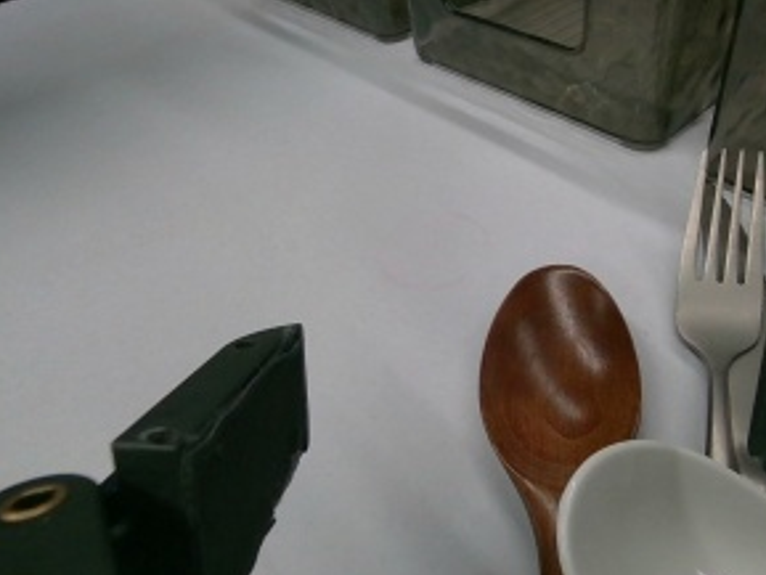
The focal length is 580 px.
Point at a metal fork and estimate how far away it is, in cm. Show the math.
Position in the image: (719, 303)
Edge pixels: (676, 308), (761, 312)
Size in the image = √((761 - 676)² + (312 - 308)²) = 85 px
Physical size ≈ 2.3 cm
Depth = focal length · physical size / size in the image = 580 · 2.3 / 85 = 15.7 cm
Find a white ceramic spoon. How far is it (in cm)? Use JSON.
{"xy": [693, 557], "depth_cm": 10.9}
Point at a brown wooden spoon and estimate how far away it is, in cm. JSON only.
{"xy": [560, 366], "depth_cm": 14.6}
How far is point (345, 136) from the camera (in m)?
0.257
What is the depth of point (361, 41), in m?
0.323
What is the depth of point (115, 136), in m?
0.282
